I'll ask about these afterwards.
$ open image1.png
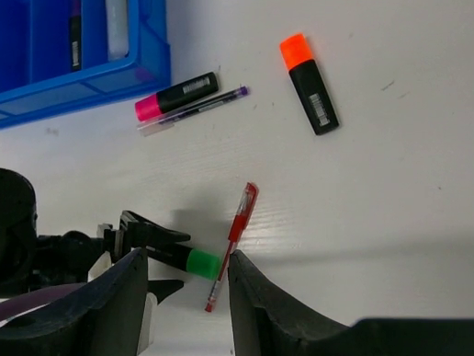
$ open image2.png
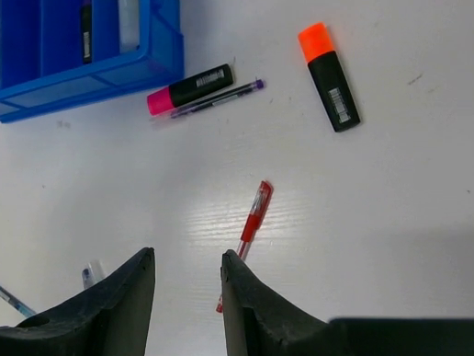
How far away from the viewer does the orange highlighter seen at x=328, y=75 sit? 33.6 cm
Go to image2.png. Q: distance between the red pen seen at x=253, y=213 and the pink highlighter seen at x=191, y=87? 15.6 cm
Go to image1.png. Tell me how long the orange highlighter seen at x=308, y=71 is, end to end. 10.6 cm
